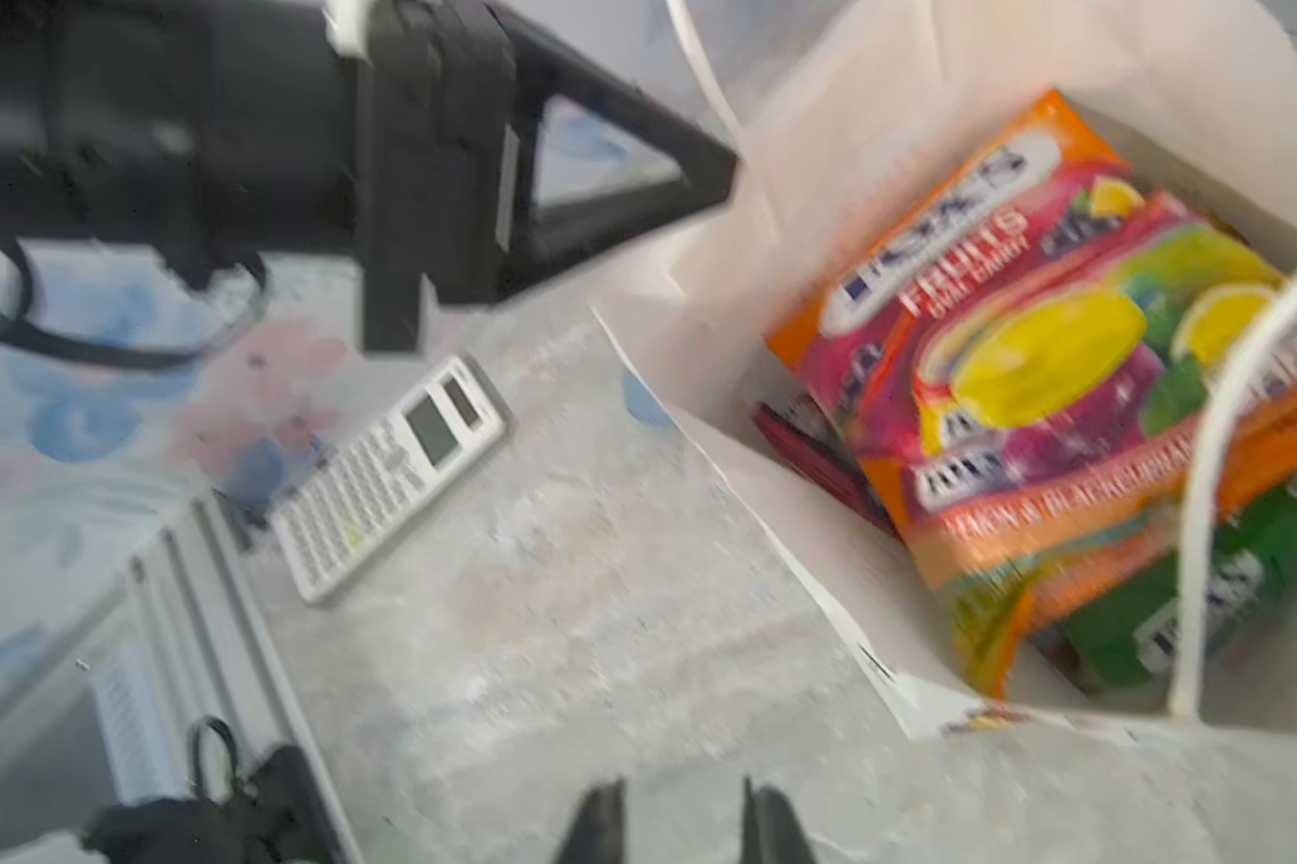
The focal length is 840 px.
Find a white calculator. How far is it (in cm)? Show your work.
Location: (384, 475)
Opposite edges: (287, 563), (484, 387)
Span in the image = √((484 - 287)² + (563 - 387)²) = 264 px
Physical span ≈ 17.2 cm
Depth = focal length × physical span / span in the image = 840 × 17.2 / 264 = 54.7 cm
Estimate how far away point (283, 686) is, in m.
0.55
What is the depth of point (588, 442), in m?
0.56
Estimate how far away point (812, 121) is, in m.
0.27
